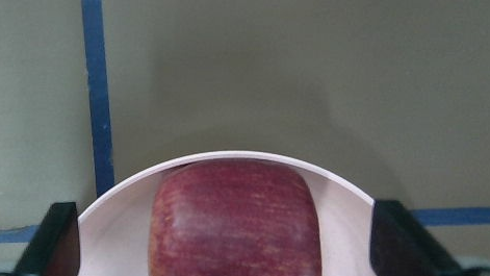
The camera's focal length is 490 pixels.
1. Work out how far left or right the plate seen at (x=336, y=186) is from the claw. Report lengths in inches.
right 2 inches
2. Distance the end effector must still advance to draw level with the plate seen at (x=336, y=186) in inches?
3 inches
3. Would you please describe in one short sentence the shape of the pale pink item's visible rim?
The visible rim is curved, like part of a circle.
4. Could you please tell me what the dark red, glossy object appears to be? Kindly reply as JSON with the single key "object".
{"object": "apple"}
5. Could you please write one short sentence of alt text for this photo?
A dark red, apple-like object sits in a pale pink dish on a grey surface marked with blue lines.
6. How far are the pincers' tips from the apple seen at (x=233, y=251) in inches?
1 inch
